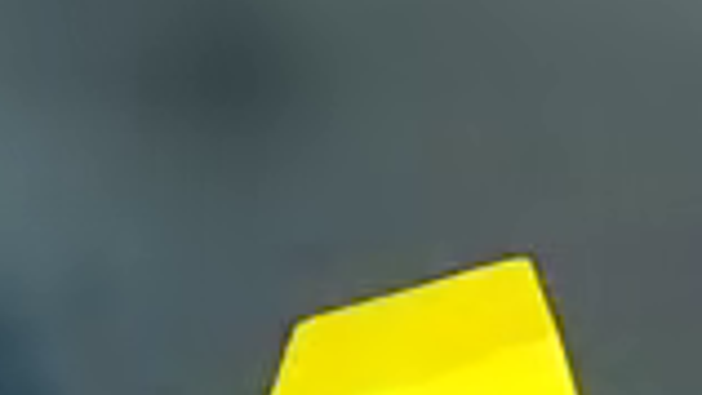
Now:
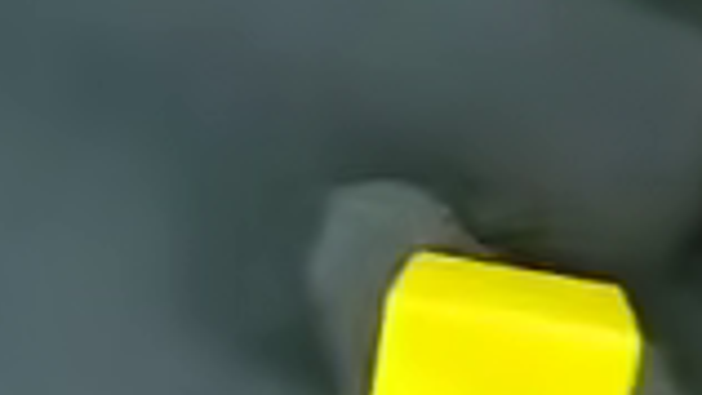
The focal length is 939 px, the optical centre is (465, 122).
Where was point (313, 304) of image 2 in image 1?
out of view
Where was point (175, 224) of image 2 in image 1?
out of view
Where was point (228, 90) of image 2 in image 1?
out of view
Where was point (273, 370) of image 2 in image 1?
out of view
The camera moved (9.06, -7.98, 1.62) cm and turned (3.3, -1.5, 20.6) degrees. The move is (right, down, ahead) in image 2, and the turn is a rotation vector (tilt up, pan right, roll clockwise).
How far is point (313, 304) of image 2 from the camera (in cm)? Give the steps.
Match in image 1: out of view, so can't triangulate
Depth: about 13.9 cm
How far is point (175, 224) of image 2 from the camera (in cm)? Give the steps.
Match in image 1: out of view, so can't triangulate
Depth: about 14.0 cm
